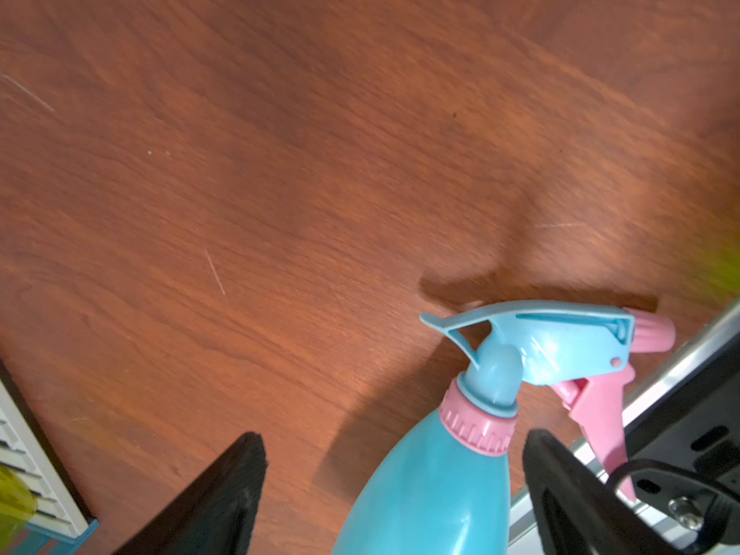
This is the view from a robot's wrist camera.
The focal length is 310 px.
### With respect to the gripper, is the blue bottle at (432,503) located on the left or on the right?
Right

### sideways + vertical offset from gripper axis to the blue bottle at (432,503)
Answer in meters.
0.014 m to the right, 0.050 m down

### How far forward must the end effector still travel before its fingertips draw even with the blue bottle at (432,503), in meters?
0.013 m

